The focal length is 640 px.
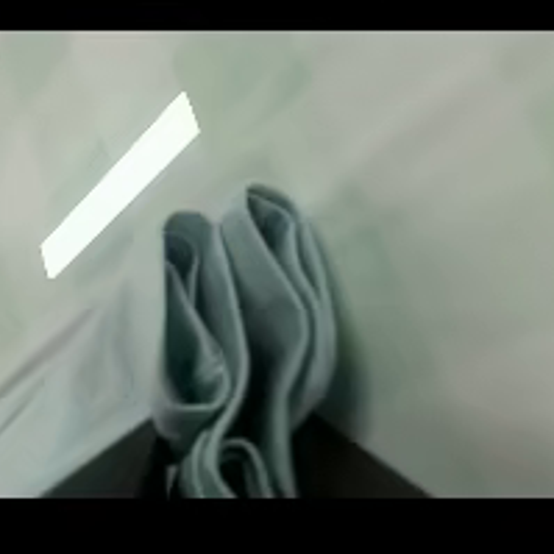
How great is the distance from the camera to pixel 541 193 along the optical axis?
0.452 feet

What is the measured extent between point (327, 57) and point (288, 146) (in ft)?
0.08

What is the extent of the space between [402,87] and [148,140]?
91 mm

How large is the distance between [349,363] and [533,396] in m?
0.04

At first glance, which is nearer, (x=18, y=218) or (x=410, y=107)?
(x=410, y=107)

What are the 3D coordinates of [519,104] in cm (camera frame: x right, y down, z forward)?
(5.1, -3.6, 14.0)

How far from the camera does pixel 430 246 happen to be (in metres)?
0.15

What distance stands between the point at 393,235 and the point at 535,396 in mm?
48

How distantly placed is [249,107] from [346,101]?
0.107ft

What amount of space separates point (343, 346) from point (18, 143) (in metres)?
0.17

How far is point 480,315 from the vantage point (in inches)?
5.76

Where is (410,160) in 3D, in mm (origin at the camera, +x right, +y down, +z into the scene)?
(31, -27, 153)

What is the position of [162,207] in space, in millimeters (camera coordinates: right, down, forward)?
(-38, -23, 210)

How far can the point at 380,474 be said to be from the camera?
0.14 meters

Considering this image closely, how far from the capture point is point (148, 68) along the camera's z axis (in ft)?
0.70

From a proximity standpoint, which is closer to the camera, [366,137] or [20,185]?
[366,137]

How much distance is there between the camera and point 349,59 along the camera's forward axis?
0.17 m

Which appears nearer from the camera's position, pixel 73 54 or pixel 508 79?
pixel 508 79

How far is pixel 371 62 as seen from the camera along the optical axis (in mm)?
161

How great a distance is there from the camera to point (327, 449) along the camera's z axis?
0.15m

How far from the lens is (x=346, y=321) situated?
0.544 ft
